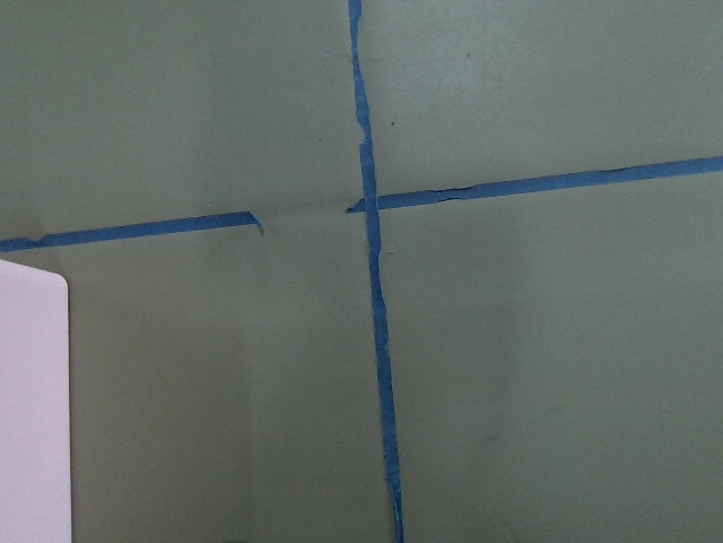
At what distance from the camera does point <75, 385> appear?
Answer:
about 15.5 inches
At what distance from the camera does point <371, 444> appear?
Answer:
about 14.4 inches
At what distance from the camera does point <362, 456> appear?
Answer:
about 14.4 inches
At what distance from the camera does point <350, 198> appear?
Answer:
about 15.1 inches
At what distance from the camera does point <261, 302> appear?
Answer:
about 15.1 inches
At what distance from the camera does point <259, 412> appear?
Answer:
about 14.8 inches
